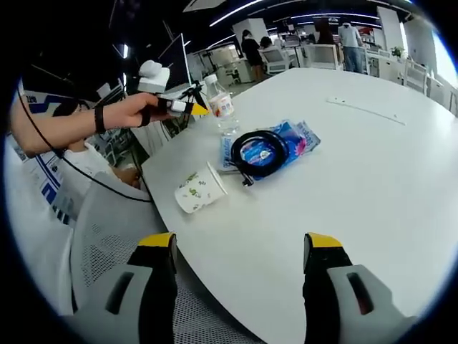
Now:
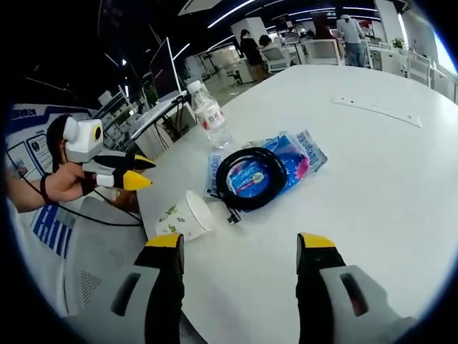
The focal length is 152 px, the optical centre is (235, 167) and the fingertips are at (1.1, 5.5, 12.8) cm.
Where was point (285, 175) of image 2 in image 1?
[287, 152]
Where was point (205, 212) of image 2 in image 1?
[220, 181]
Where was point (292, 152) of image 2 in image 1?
[292, 135]
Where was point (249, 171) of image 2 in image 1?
[257, 149]
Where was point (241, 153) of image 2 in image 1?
[251, 134]
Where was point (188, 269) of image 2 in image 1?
[205, 232]
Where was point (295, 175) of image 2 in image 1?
[295, 152]
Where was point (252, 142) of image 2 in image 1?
[258, 129]
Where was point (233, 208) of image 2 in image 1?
[246, 174]
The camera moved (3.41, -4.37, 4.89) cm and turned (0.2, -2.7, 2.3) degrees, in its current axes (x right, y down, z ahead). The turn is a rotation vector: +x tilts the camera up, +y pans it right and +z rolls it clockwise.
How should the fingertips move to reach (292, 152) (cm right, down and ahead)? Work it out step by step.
Match in image 1: (292, 135)
Lens distortion: too large to triangulate
Depth by eye ≈ 22.4 cm
Right of the camera ≈ 8.9 cm
Down from the camera ≈ -2.4 cm
From the fingertips = (right, down, depth) - fingertips = (8.9, -2.4, 22.4) - (1.1, 5.5, 12.8) = (7.8, -7.9, 9.6) cm
Between the fingers? no
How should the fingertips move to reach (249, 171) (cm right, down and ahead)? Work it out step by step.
Match in image 1: (257, 149)
Lens distortion: small
With the camera's turn undone = (257, 149) rotated by (-0.2, 2.7, -2.3) degrees = (264, 148)
Parallax in y = 148 - 171 = -23 px
Pixels from centre = 148 - 167 = -19 px
Depth = (focal length * move down - pixels from centre * move ahead) / parallax = (152 * (-4.37) - (-19) * 4.89) / (-23) = (-664.24 - (-92.91)) / (-23) = -571.33 / (-23) = 24.8 cm
Right of the camera = (x - centre x) * depth / focal length = (249 - 235) * 24.8 / 152 = 2.3 cm
Down from the camera = (y - centre y) * depth / focal length = (171 - 167) * 24.8 / 152 = 0.7 cm
From the fingertips = (right, down, depth) - fingertips = (2.3, 0.7, 24.8) - (1.1, 5.5, 12.8) = (1.2, -4.8, 12.0) cm
Between the fingers? no
